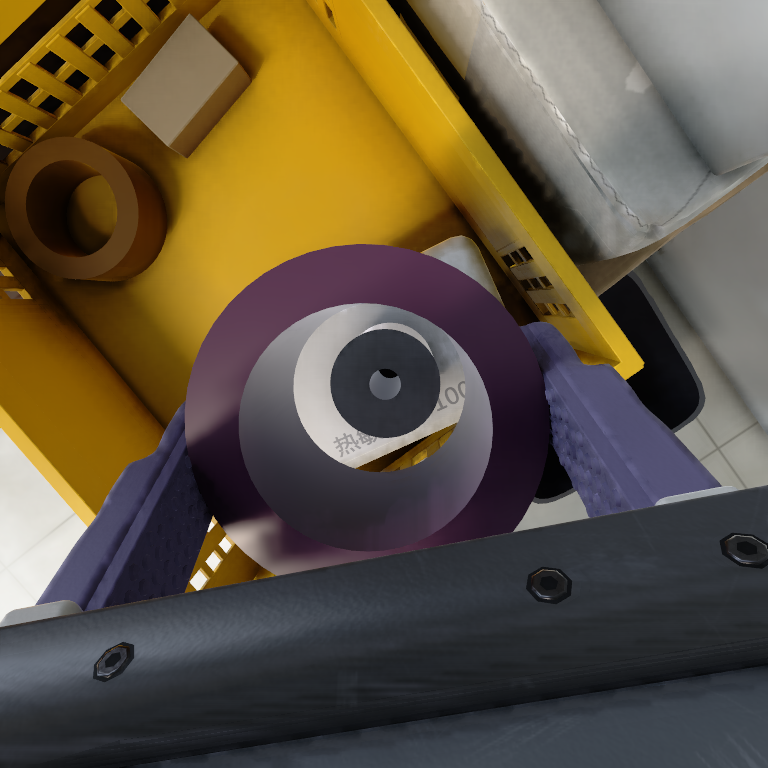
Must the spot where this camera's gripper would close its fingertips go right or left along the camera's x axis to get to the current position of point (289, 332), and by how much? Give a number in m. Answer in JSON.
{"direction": "left", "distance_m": 0.019}

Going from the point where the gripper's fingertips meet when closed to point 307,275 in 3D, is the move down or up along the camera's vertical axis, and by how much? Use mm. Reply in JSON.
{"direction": "up", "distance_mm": 26}

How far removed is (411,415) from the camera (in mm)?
201

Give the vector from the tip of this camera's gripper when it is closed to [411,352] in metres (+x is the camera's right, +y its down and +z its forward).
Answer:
(0.015, -0.013, 0.044)

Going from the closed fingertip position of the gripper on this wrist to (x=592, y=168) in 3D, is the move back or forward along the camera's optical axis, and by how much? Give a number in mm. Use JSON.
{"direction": "forward", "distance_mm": 28}

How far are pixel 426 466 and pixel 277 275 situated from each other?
88mm

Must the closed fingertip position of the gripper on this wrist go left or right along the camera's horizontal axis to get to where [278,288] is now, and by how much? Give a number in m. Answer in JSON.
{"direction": "left", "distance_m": 0.020}

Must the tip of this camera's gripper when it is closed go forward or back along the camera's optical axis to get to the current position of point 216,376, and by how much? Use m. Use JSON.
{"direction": "back", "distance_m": 0.030}

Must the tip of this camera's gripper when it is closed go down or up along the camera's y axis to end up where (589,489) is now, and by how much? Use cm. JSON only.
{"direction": "down", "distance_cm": 1.9}

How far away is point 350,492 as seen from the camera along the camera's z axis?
0.165 meters

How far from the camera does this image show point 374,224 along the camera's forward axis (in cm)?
31.8

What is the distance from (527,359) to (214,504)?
8.2cm

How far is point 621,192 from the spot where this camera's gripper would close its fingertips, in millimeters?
113

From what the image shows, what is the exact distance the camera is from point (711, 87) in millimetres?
153

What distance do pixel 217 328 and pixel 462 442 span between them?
0.081 meters

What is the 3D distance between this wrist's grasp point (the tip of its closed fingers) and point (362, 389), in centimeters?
4.8

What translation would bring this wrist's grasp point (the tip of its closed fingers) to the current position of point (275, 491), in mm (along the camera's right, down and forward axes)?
(-24, 26, -17)

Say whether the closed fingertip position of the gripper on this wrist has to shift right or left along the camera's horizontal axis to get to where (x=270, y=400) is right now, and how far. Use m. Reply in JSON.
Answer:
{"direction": "left", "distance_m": 0.029}

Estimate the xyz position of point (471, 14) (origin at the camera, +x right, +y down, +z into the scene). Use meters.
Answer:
(0.031, -0.131, 0.186)

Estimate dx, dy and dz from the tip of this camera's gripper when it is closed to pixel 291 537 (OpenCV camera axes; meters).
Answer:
(-0.018, 0.036, -0.024)
